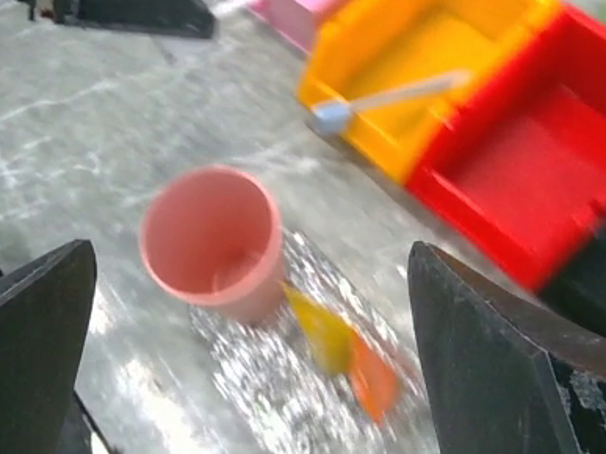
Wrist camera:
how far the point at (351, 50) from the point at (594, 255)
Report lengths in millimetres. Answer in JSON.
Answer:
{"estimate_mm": 249}
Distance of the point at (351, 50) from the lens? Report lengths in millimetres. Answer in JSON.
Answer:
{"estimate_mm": 518}
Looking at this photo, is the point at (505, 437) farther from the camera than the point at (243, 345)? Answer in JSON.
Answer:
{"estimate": false}
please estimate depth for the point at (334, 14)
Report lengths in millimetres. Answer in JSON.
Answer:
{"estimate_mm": 515}
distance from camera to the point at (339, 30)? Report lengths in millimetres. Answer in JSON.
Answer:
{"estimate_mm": 487}
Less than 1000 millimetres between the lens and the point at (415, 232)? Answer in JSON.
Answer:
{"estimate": true}
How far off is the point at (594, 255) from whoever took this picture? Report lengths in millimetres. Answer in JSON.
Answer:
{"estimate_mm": 470}
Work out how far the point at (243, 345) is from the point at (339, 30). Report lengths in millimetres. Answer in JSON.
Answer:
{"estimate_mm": 260}
